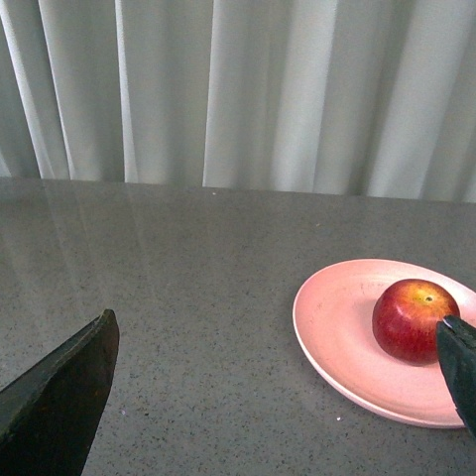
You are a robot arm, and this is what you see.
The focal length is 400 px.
Query: Which way, right or left, should you tell someone standing in front of the camera and facing it to turn so the apple is straight ahead?
Result: left
Query: Gust hitting the apple on its centre-facing side: would it move left or right in the photo?
Result: right
Query: Would the plate at pixel x=333, y=304 appear on the left or right if this photo were shown unmirrored?
Result: right
